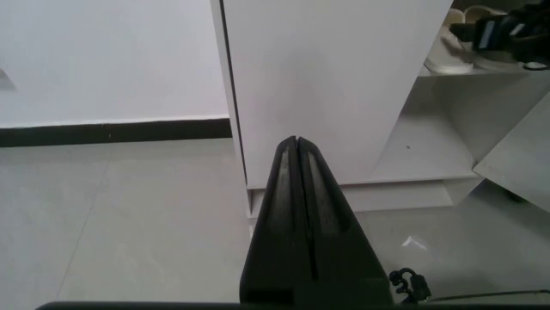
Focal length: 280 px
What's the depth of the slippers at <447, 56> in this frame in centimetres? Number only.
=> 47.4
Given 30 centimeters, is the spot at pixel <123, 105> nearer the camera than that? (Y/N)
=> N.
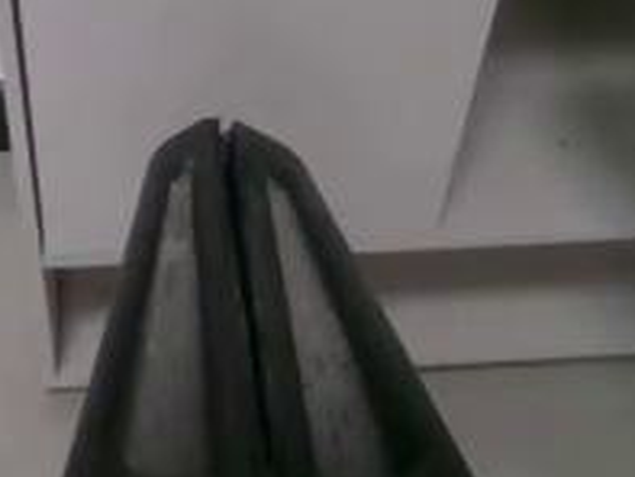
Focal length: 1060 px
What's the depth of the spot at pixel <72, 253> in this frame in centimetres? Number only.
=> 67.9
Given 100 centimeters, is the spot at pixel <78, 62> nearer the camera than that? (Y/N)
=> Y.
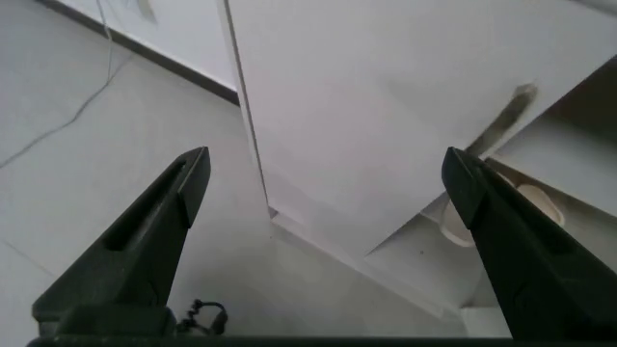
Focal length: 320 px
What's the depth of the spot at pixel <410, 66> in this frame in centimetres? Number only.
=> 24.2
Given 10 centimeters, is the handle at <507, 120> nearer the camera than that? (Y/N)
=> N.
